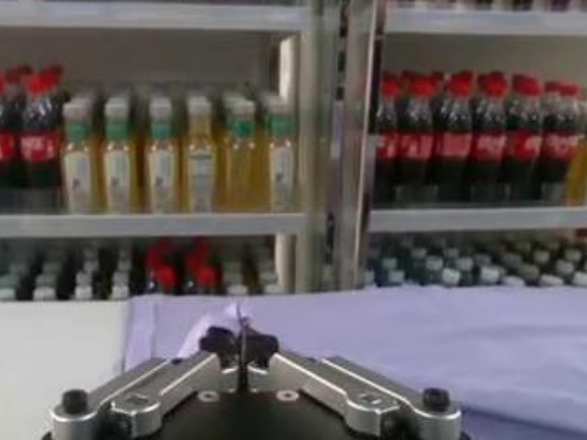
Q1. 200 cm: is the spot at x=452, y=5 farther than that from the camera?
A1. No

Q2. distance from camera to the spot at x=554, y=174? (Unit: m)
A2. The camera is 1.137 m from the spot at x=554, y=174.

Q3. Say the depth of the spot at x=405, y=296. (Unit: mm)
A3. About 489 mm from the camera.

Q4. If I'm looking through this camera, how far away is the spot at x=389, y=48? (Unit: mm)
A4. Estimated at 1327 mm.

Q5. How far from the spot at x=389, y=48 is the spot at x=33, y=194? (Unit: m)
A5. Best guess: 0.874 m.

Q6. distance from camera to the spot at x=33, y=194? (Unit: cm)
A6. Looks like 90.3 cm.

